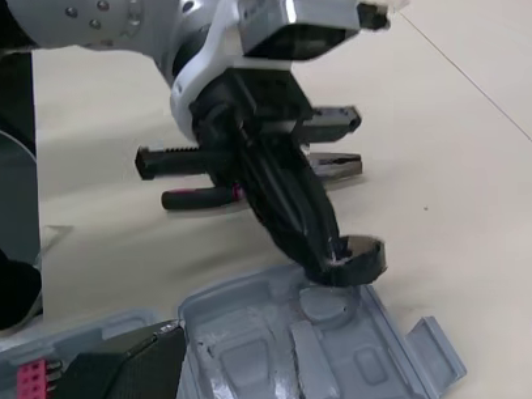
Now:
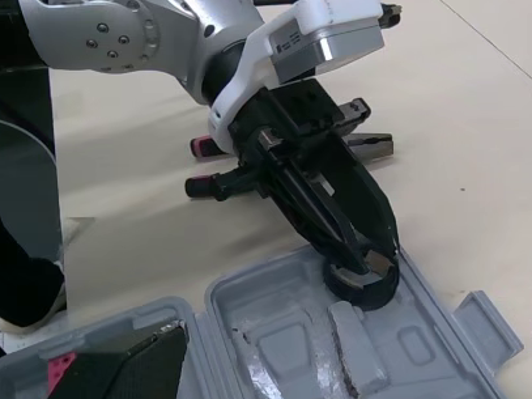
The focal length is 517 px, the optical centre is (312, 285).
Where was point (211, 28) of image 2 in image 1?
moved
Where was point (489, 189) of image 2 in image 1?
[452, 217]
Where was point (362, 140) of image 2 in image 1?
[332, 160]
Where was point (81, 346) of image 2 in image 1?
[51, 353]
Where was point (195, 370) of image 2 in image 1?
hidden
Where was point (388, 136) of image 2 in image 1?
[357, 156]
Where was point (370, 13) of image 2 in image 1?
moved
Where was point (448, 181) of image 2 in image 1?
[414, 207]
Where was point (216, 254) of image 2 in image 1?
[187, 269]
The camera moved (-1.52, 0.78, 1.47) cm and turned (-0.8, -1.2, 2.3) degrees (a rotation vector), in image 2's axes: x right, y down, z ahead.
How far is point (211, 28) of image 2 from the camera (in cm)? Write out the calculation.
In image 1: it moved, so can't triangulate
Estimated depth ≈ 27.8 cm
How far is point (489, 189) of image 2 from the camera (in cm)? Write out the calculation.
In image 1: (452, 217)
Lens distortion: small
Corrected for the turn = (452, 217) rotated by (0.8, 1.2, -2.3) degrees = (461, 203)
Parallax in x = 461 - 489 = -28 px
Pixels from centre = 461 - 312 = 149 px
Depth = (focal length * move right - pixels from centre * move ahead) / parallax = (517 * (-1.52) - 149 * 1.47) / (-28) = (-785.84 - 219.03) / (-28) = -1004.87 / (-28) = 35.9 cm
